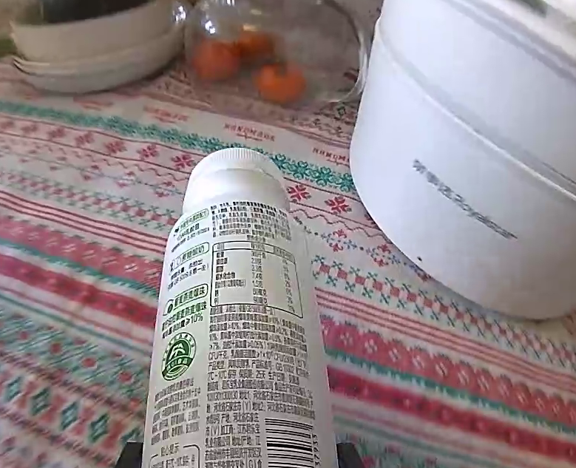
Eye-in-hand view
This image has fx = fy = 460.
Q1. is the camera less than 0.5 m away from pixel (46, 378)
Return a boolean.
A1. true

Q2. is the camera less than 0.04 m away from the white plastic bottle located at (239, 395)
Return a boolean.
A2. false

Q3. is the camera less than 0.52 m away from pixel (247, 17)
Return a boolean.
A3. true

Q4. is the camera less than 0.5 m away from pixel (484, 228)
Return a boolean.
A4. true

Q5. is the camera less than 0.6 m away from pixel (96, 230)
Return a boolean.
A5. true

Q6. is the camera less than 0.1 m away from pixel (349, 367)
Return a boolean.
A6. false

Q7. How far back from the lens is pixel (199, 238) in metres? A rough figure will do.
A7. From the lens, pixel (199, 238) is about 0.13 m away.

